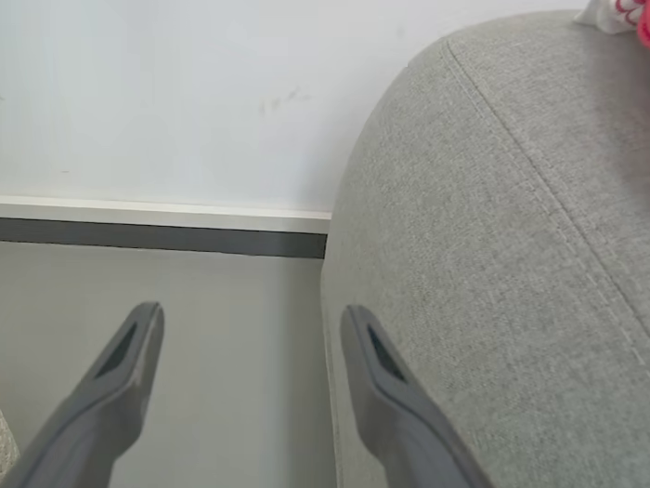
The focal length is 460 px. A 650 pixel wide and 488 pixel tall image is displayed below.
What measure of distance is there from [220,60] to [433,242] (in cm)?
32.1

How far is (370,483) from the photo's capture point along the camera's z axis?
0.667ft

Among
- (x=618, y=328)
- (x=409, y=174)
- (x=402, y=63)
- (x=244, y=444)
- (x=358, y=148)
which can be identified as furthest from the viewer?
(x=402, y=63)

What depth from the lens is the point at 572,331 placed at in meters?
0.137

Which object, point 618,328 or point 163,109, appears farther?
point 163,109

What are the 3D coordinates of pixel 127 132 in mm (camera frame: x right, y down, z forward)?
(-207, -118, 464)

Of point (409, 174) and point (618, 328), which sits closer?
point (618, 328)

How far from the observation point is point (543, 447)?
12.4 cm

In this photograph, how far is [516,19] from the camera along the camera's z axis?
11.04 inches

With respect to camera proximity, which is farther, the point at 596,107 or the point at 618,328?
the point at 596,107

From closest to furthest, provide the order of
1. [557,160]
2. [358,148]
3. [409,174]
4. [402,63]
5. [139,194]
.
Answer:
[557,160]
[409,174]
[358,148]
[402,63]
[139,194]

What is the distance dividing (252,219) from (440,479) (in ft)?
1.608

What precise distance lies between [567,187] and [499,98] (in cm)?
6.7

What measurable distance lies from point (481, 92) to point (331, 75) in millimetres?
248

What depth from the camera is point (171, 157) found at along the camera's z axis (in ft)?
1.603

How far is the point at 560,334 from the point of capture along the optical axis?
0.139m

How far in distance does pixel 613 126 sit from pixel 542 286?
7.3 centimetres

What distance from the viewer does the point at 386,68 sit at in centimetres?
45.2

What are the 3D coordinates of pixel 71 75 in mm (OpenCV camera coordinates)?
(-243, -163, 420)

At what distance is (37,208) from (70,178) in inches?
2.19

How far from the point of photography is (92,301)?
1.569 feet

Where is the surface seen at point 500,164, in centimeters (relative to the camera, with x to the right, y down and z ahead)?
(6.8, -3.1, 19.2)

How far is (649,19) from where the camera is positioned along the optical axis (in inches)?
7.35
